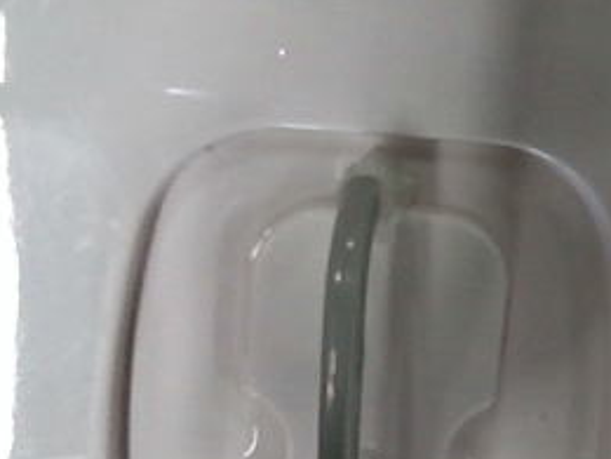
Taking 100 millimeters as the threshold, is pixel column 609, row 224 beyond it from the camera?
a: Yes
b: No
a

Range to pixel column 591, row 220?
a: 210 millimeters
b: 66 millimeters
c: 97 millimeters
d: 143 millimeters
a

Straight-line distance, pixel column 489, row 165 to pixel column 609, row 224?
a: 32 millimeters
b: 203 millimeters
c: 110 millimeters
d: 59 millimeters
a

